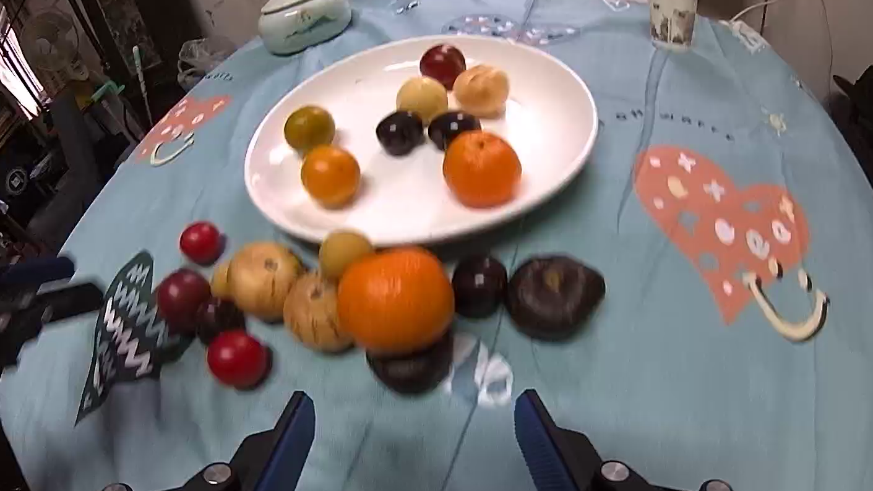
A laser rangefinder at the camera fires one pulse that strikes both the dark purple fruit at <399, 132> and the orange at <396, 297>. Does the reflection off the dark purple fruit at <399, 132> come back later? Yes
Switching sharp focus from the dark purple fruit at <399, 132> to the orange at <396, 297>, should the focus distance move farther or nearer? Nearer
